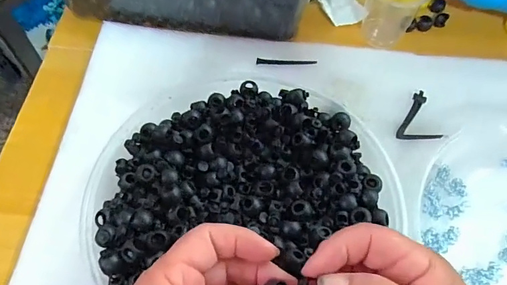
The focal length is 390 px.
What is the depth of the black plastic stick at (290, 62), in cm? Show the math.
Edge pixels: (256, 61), (317, 62)
True span ≈ 6.4 cm
Apparent span = √((317 - 256)² + (62 - 61)²) = 61 px
Depth = focal length × true span / apparent span = 390 × 6.4 / 61 = 40.9 cm
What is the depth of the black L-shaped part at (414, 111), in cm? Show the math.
Edge pixels: (420, 90), (420, 139)
True span ≈ 4.6 cm
Apparent span = 139 - 90 = 49 px
Depth = focal length × true span / apparent span = 390 × 4.6 / 49 = 36.6 cm
